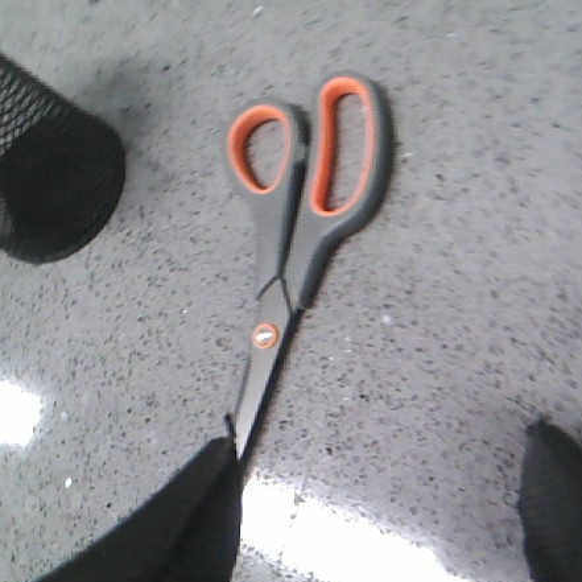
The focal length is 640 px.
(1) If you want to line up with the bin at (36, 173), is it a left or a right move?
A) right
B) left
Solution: B)
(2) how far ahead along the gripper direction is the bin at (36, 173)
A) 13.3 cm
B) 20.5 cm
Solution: B)
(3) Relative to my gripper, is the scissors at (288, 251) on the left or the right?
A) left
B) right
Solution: A)
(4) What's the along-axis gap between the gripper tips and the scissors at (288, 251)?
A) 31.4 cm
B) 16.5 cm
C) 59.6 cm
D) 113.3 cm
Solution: B)
